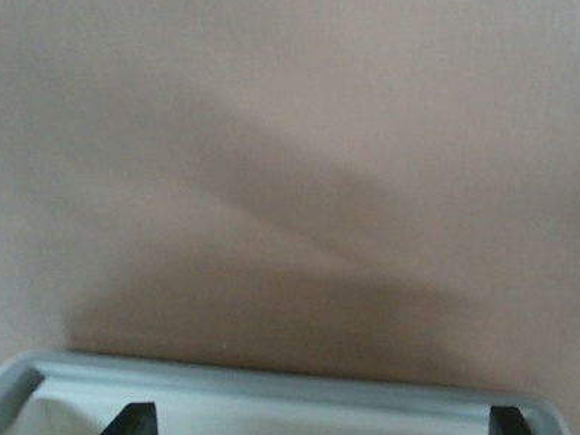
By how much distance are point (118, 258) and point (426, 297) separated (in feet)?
0.51

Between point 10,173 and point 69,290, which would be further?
point 69,290

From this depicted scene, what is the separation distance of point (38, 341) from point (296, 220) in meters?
0.16

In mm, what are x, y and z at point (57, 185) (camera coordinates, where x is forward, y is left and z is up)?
(282, 109, 15)

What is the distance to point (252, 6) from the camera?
0.23 metres

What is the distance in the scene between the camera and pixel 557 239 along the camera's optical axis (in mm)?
247

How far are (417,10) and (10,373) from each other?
0.850ft

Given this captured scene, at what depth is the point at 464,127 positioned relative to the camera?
0.772 feet

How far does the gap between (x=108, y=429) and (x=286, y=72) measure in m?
0.16

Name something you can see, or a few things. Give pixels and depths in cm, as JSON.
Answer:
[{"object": "drawer", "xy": [298, 400], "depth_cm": 28.8}]

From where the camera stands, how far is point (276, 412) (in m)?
0.29

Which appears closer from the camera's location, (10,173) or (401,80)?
(401,80)

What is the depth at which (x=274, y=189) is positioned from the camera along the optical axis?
263 millimetres

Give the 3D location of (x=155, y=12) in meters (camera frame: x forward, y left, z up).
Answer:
(0.240, 0.055, 0.084)

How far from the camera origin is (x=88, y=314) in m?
0.31

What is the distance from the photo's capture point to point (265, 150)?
0.840ft

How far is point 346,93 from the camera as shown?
23.9cm

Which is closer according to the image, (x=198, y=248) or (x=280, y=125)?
(x=280, y=125)
